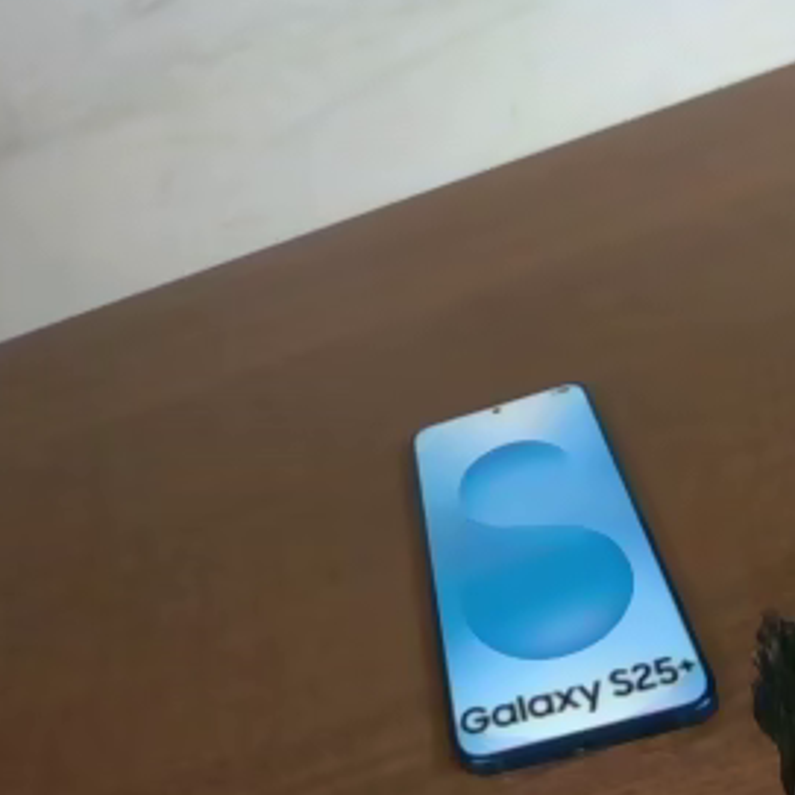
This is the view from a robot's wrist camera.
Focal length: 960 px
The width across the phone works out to 74 millimeters.
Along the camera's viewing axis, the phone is 281 millimeters out.
